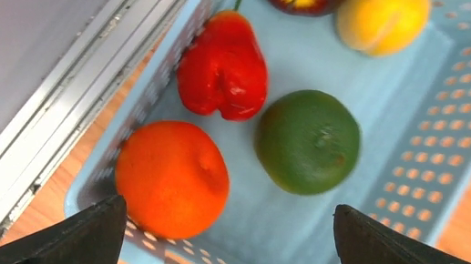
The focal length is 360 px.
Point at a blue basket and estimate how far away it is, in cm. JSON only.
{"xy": [443, 172], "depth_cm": 25.8}
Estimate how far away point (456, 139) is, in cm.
26.3
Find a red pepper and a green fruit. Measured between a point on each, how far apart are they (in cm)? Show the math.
Red pepper: pixel (222, 66), depth ≈ 22.4 cm
Green fruit: pixel (308, 140), depth ≈ 23.8 cm
Gap in the image plane ≈ 7.3 cm
Depth gap = 23.8 − 22.4 = 1.4 cm
Total distance = √(gap in the image plane² + depth gap²) = √(7.3² + 1.4²) = 7.4 cm
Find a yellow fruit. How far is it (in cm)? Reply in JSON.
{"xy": [383, 10], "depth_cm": 25.0}
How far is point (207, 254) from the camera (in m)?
0.261
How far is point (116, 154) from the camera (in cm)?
21.9
